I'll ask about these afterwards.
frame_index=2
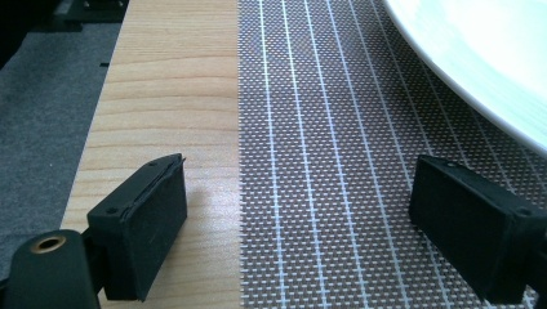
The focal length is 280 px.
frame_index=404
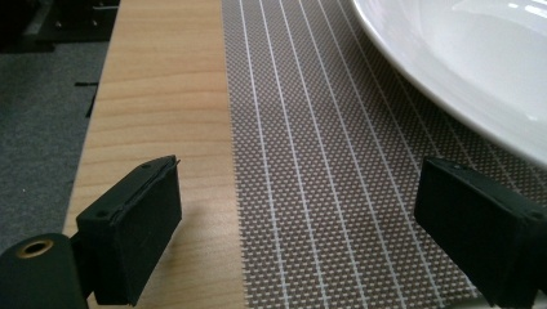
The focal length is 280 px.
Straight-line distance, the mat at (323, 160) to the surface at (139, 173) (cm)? 7.3 cm
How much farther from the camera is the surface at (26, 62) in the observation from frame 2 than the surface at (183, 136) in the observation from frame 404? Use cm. 96.5 cm
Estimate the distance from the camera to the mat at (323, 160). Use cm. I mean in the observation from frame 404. 12.1 cm
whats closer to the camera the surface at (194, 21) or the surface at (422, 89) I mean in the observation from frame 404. The surface at (422, 89)
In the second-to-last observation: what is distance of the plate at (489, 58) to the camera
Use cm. 12.7 cm
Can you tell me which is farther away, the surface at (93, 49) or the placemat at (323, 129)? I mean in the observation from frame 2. The surface at (93, 49)
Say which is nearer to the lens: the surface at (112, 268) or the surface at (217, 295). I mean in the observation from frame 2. The surface at (112, 268)
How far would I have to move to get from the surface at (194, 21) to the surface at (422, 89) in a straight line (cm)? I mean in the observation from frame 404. 13.6 cm
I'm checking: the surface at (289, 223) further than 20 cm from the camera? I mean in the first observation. No
